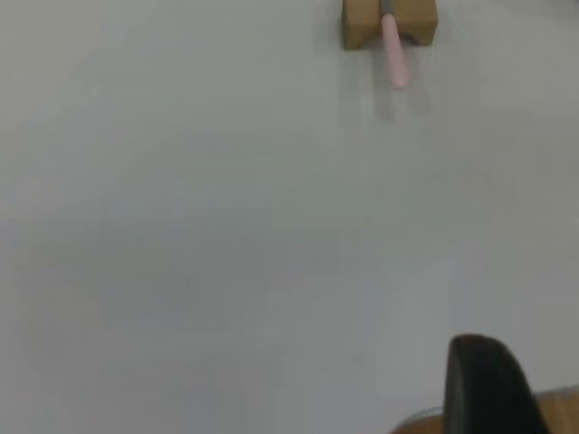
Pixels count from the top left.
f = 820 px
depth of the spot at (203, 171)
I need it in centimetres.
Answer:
53.8
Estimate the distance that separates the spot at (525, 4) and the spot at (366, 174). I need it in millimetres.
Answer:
185
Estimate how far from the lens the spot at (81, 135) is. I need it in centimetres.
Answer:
55.1
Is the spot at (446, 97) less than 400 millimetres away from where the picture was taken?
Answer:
no
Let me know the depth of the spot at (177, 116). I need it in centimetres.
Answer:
55.8
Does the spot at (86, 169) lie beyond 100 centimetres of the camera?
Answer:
no
